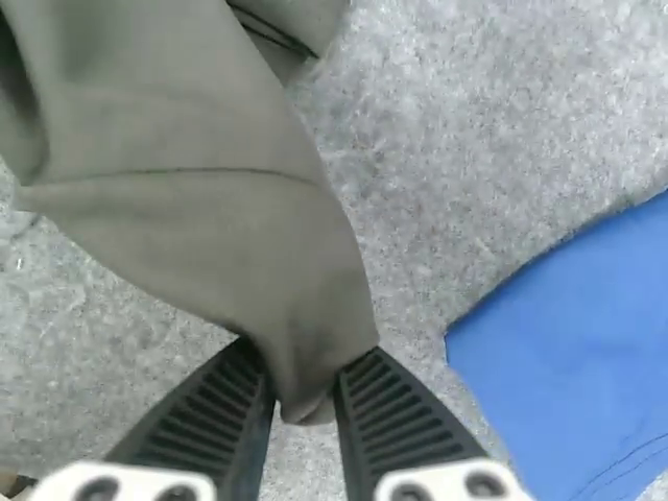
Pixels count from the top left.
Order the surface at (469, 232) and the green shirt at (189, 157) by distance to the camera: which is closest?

the green shirt at (189, 157)

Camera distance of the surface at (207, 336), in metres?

0.221 metres

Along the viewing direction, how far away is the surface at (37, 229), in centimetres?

19.4 centimetres

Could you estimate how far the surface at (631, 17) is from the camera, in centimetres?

23.7 centimetres

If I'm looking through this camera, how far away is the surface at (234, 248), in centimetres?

13.2 centimetres

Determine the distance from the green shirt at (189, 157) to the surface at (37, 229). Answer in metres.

0.100 metres

